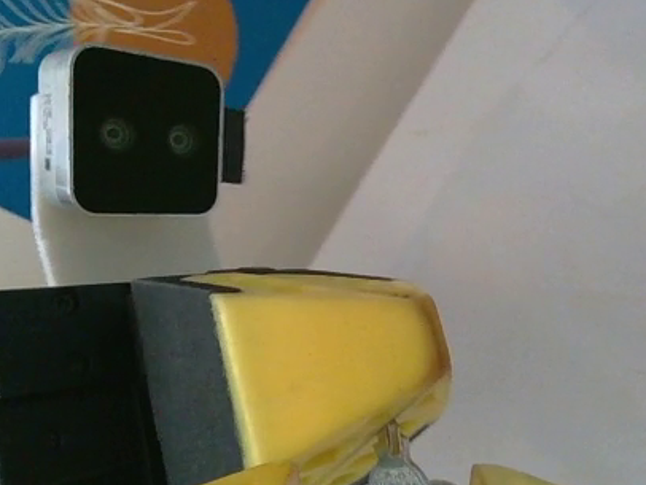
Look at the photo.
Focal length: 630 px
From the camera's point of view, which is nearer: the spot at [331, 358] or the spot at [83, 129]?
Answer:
The spot at [331, 358] is closest.
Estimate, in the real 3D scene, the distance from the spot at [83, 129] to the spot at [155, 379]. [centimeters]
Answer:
roughly 6.4 cm
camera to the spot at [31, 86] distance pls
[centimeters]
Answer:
The camera is 62.4 cm from the spot at [31, 86].
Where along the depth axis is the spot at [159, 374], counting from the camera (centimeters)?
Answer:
Around 13.8 cm.
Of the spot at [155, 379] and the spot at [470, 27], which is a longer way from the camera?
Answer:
The spot at [470, 27].
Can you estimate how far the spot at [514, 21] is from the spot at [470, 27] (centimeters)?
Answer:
I get 8.0 cm.
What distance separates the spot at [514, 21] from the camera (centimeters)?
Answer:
Somewhere near 53.8 cm.
